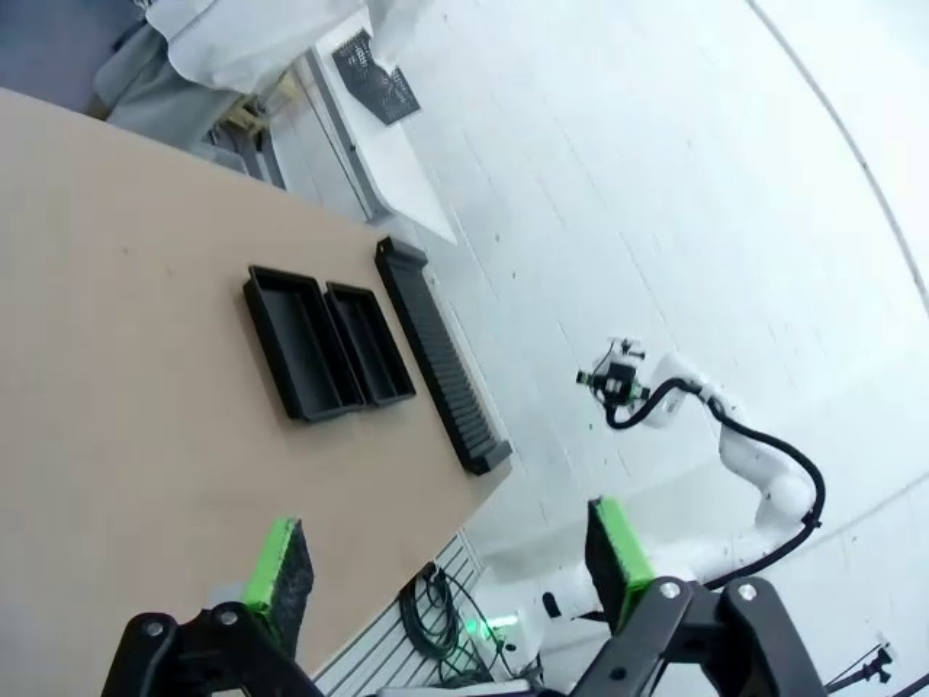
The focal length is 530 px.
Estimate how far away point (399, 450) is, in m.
0.750
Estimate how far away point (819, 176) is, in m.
1.752
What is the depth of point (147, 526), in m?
0.331
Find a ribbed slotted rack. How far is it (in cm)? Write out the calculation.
Location: (443, 371)
Opposite edges: (388, 238), (491, 469)
Size in pixels = sqrt((491 - 388)**2 + (469 - 238)**2) = 253 px
True size ~ 47.3 cm
Distance from the camera = focal length * true size / size in pixels = 530 * 47.3 / 253 = 99.1 cm
